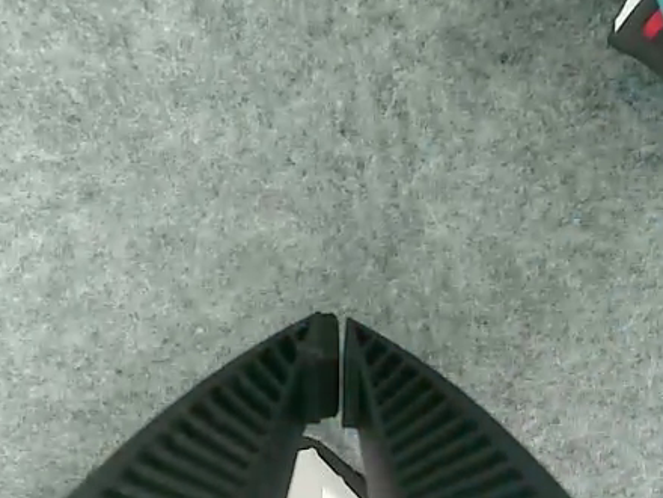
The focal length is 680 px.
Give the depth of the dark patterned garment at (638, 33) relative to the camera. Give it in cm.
17.9 cm.
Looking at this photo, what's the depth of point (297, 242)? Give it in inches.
9.2 in.
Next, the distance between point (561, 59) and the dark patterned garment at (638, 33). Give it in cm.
3.3 cm.
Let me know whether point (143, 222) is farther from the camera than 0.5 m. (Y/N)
N.
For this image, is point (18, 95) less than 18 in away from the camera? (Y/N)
Y.
